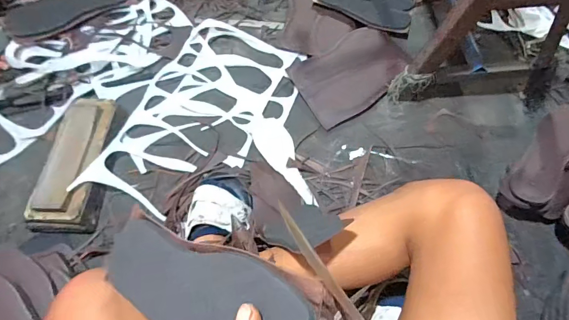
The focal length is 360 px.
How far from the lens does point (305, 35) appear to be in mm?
840

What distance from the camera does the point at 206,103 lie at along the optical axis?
78.3 centimetres

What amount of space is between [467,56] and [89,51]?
81.4 cm

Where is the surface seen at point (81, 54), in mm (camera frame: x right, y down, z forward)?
(-436, -233, 839)

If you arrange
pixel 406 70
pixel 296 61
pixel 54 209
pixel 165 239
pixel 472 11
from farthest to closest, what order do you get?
pixel 296 61, pixel 406 70, pixel 54 209, pixel 472 11, pixel 165 239

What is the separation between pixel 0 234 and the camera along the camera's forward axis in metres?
0.68

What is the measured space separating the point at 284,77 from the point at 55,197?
0.47 m

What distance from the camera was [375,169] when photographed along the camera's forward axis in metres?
0.69

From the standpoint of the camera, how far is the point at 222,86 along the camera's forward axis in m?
0.80

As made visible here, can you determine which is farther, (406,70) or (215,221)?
(406,70)

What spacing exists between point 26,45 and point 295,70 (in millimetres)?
563

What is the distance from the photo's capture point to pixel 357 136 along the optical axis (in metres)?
0.73

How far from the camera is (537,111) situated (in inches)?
29.08

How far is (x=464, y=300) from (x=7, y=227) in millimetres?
728

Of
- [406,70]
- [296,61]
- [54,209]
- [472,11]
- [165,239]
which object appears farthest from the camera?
[296,61]

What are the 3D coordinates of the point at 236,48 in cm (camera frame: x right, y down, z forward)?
(-10.9, -26.0, 85.1)

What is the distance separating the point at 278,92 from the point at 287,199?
25.0cm

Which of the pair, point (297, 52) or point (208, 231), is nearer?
point (208, 231)

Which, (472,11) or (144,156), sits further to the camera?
(144,156)

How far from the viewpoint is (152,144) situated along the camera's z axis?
0.74 meters

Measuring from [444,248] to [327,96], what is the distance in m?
0.46

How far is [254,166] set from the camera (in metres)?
0.70

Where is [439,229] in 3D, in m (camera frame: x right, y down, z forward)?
(0.173, 0.077, 0.393)
